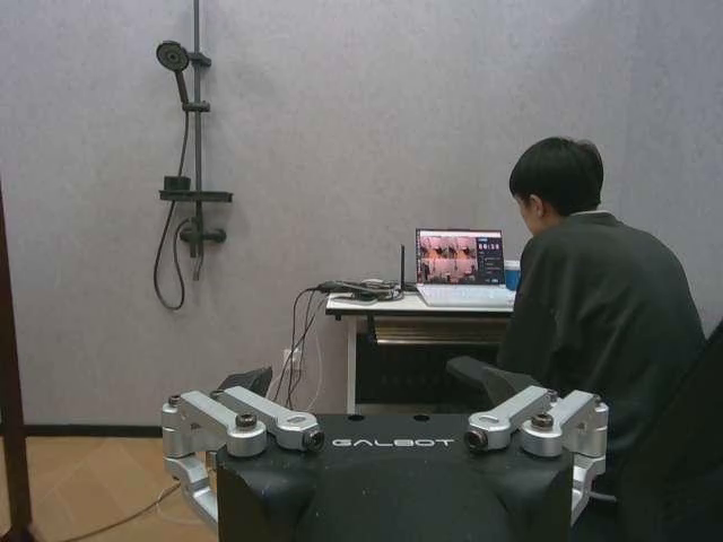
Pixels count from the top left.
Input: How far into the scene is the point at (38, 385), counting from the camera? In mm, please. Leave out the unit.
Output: 2027
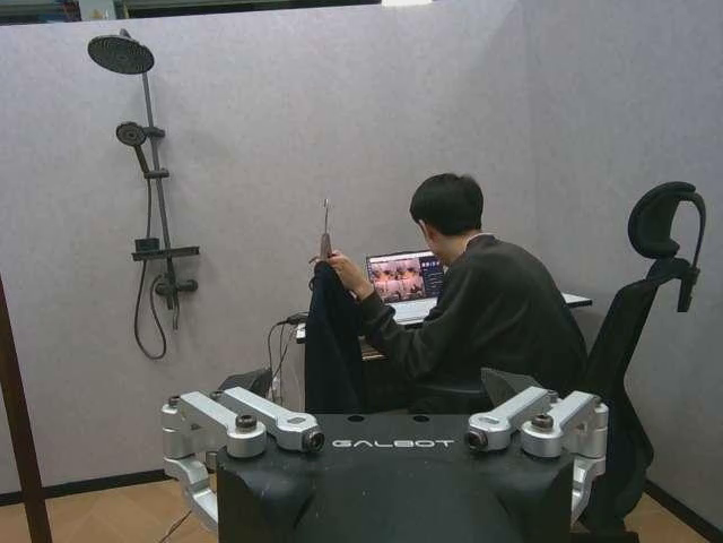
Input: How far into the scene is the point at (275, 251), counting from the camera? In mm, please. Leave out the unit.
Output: 2172
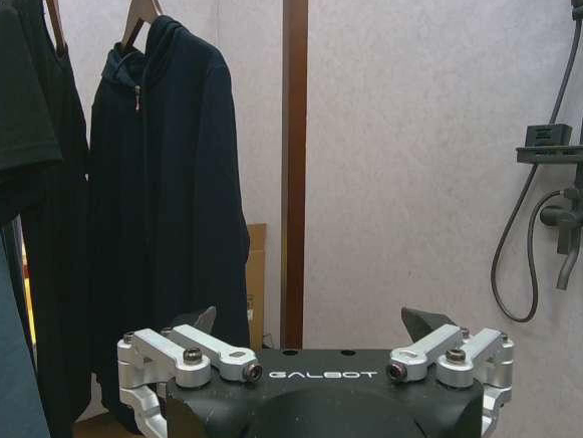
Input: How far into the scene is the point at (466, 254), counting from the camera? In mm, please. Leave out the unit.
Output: 1345
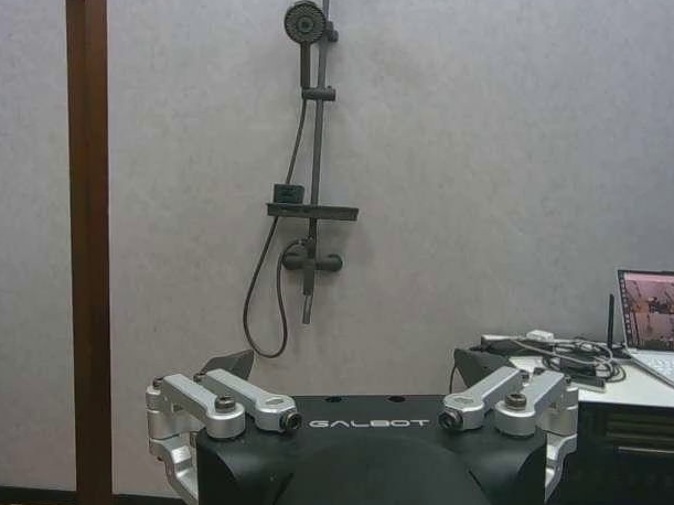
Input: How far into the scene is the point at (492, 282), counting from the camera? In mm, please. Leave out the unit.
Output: 1458
